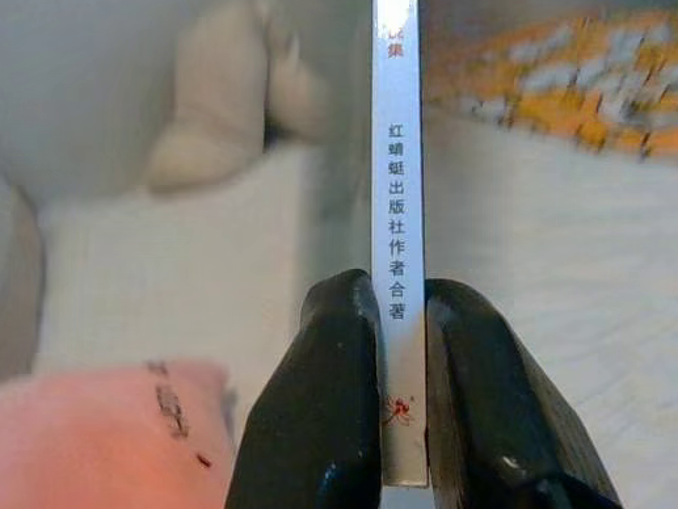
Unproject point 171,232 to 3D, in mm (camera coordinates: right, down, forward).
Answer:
(-267, -34, 858)

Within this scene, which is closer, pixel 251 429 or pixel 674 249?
pixel 251 429

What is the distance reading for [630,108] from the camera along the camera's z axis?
0.83m

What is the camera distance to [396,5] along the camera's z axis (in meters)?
0.10

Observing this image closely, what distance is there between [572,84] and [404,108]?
1.05 meters

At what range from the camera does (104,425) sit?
0.30m

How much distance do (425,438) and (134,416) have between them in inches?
10.61

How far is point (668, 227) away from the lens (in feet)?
1.84

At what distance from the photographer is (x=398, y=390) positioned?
0.09 metres

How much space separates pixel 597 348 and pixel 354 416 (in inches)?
17.11

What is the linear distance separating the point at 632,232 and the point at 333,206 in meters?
0.41

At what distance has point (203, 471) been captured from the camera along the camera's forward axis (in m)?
0.29

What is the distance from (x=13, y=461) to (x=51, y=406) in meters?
0.04

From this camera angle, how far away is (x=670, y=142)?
69.7 cm

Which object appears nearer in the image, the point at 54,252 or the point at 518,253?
the point at 518,253

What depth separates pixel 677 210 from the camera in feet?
1.92

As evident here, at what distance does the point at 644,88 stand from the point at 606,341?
0.64m

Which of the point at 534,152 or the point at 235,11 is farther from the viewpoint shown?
the point at 235,11

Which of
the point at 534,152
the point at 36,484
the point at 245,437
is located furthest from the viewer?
the point at 534,152

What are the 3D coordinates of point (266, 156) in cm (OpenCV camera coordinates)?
(-14.6, -19.9, 109.3)

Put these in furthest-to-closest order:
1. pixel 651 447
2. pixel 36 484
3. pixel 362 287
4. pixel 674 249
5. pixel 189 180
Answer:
pixel 189 180
pixel 674 249
pixel 651 447
pixel 36 484
pixel 362 287

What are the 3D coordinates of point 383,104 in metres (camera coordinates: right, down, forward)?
(0.008, -0.027, 0.097)

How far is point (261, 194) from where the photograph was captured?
2.990 feet
